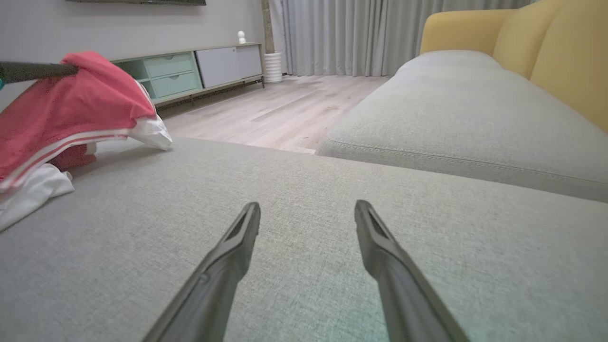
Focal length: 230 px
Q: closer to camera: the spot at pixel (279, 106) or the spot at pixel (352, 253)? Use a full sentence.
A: Depth-wise, of the spot at pixel (279, 106) and the spot at pixel (352, 253), the nearer is the spot at pixel (352, 253).
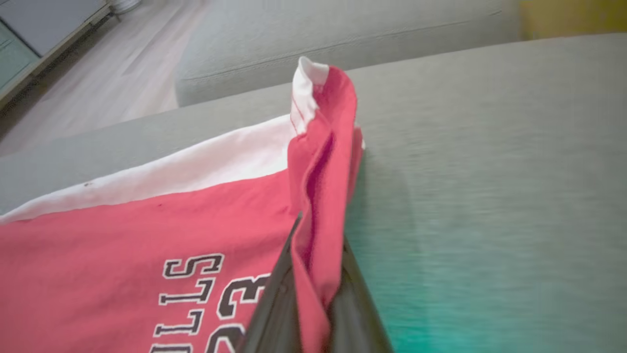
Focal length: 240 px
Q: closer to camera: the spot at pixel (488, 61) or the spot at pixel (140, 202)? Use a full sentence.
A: Depth-wise, of the spot at pixel (488, 61) and the spot at pixel (140, 202), the nearer is the spot at pixel (140, 202).
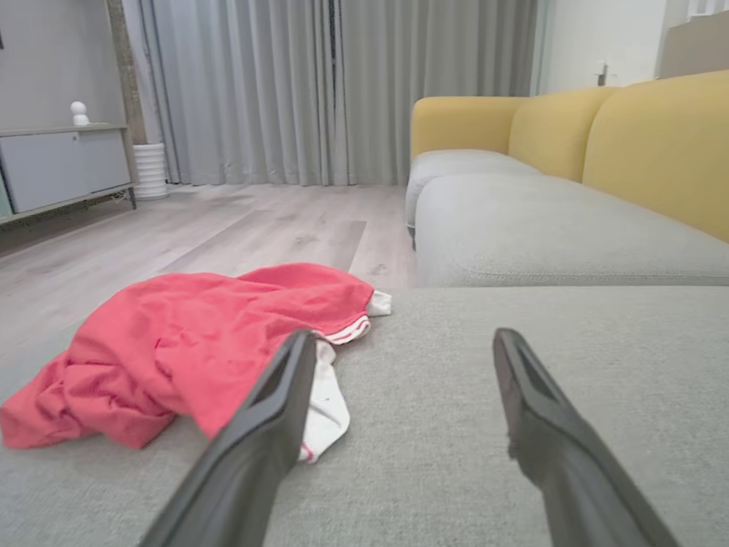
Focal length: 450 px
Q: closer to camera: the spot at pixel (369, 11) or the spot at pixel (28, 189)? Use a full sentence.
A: Depth-wise, of the spot at pixel (369, 11) and the spot at pixel (28, 189), the nearer is the spot at pixel (28, 189).
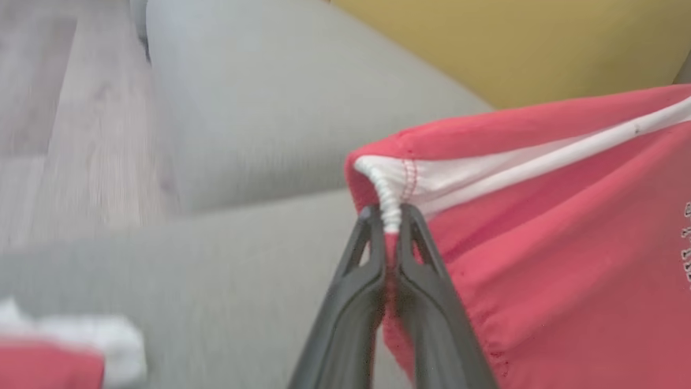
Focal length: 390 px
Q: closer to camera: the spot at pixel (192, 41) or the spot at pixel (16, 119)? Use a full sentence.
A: Depth-wise, of the spot at pixel (192, 41) and the spot at pixel (16, 119), the nearer is the spot at pixel (192, 41).
